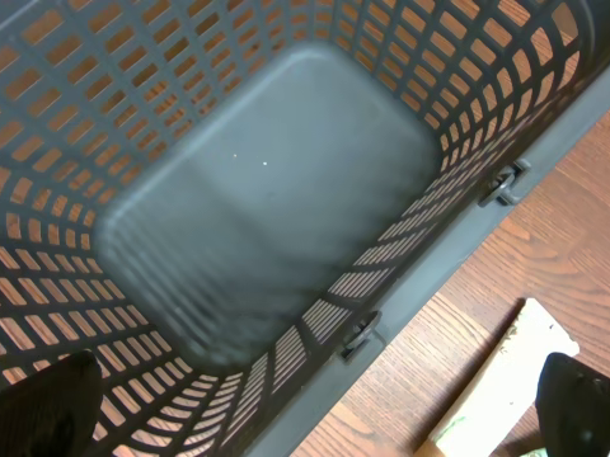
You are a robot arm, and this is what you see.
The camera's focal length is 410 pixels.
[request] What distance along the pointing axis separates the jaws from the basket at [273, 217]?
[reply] approximately 33.0cm
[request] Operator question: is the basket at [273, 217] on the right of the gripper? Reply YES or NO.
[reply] NO
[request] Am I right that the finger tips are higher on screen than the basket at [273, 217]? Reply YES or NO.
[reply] NO
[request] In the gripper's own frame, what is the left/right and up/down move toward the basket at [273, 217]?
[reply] left 4.2cm; down 11.0cm
